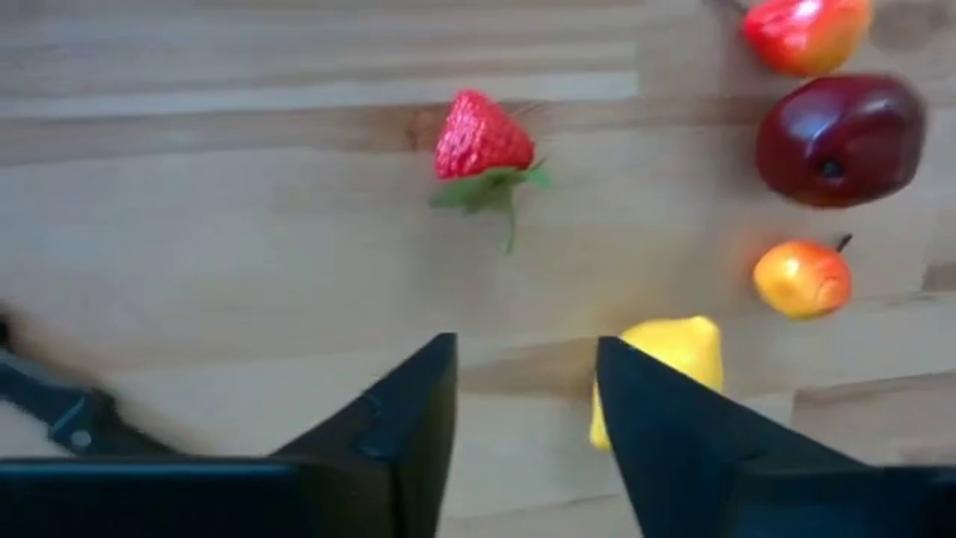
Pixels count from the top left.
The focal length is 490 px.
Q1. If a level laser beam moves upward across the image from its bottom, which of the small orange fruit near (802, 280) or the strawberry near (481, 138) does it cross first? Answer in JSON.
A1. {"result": "the small orange fruit"}

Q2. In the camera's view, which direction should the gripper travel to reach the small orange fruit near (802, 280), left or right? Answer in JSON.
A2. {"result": "right"}

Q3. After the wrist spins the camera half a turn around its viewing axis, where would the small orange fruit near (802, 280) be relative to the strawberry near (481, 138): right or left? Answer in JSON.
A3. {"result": "left"}

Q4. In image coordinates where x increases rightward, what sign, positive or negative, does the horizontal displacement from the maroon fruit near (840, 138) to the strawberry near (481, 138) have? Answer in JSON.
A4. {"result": "negative"}

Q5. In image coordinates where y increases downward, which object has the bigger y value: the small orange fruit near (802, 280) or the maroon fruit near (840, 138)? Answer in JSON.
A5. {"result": "the small orange fruit"}

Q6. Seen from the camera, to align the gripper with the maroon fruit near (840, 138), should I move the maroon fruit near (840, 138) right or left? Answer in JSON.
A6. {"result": "left"}

